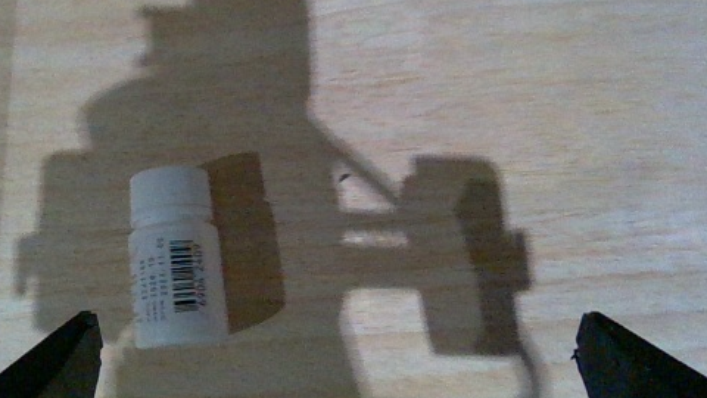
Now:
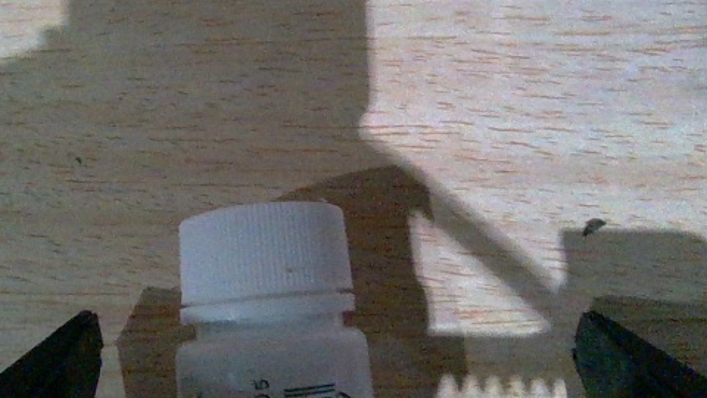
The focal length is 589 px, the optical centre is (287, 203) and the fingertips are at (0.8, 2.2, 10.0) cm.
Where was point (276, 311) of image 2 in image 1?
[167, 213]
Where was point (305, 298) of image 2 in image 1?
[180, 207]
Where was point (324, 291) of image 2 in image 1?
[190, 204]
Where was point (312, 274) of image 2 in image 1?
[184, 197]
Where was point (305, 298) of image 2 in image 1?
[180, 207]
